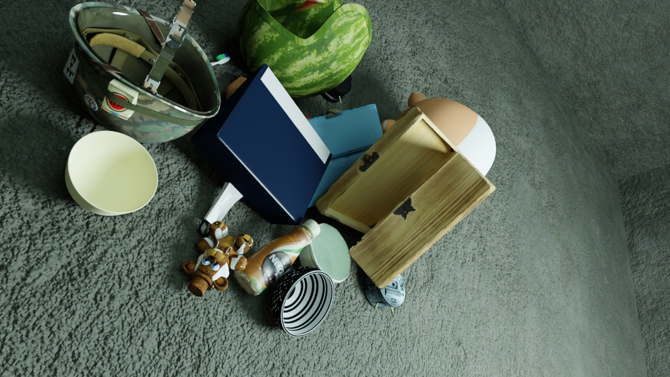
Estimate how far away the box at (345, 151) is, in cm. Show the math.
Edges: (314, 117), (314, 205)
True span ≈ 18.1 cm
Span in pixels = 205 - 117 = 88 px
Focal length ≈ 480 px
Depth = focal length * true span / span in pixels = 480 * 18.1 / 88 = 98.7 cm
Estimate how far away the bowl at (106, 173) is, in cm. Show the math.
Edges: (64, 173), (158, 173)
True span ≈ 12.9 cm
Span in pixels = 158 - 64 = 94 px
Depth = focal length * true span / span in pixels = 480 * 12.9 / 94 = 65.9 cm
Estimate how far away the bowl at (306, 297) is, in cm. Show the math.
Edges: (302, 266), (302, 336)
True span ≈ 12.2 cm
Span in pixels = 336 - 266 = 70 px
Depth = focal length * true span / span in pixels = 480 * 12.2 / 70 = 83.7 cm
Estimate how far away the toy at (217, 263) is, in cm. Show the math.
Edges: (242, 233), (200, 296)
True span ≈ 11.9 cm
Span in pixels = sqrt((242 - 200)^2 + (296 - 233)^2) = 76 px
Depth = focal length * true span / span in pixels = 480 * 11.9 / 76 = 75.2 cm
